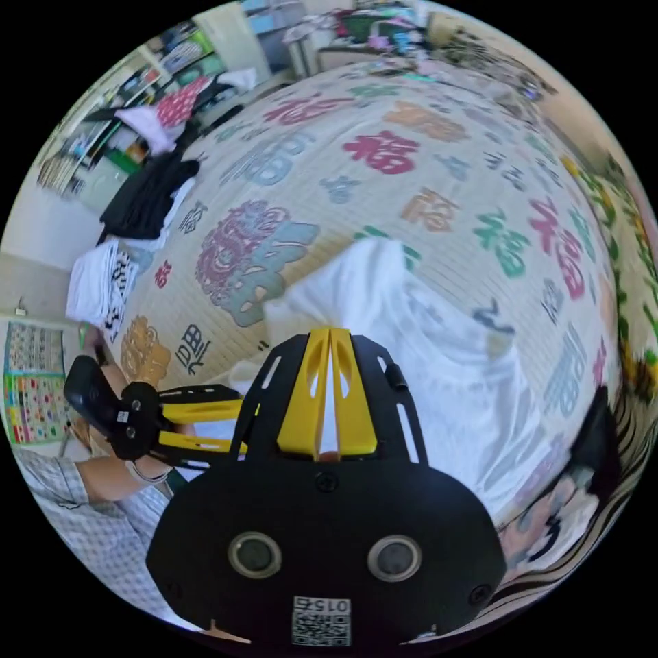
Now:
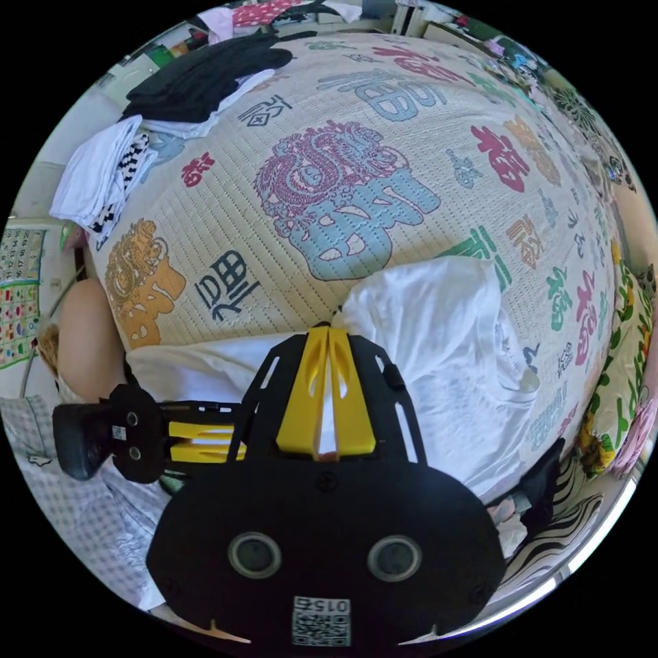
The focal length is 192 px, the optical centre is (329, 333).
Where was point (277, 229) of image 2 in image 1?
[213, 301]
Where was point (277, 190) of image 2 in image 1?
[208, 275]
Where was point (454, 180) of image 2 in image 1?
[329, 203]
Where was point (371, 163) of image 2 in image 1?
[260, 228]
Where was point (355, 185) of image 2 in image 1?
[252, 250]
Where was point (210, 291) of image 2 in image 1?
[184, 355]
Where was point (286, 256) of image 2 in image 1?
[221, 318]
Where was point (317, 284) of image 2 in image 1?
[242, 330]
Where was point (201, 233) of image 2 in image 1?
[173, 317]
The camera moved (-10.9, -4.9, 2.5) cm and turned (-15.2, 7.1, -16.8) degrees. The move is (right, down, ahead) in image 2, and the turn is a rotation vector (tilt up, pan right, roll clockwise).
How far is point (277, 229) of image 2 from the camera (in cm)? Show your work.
Match in image 1: (213, 301)
Lens distortion: too large to triangulate
Depth: about 16.5 cm
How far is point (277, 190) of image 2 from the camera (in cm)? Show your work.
Match in image 1: (208, 275)
Lens distortion: too large to triangulate
Depth: about 15.7 cm
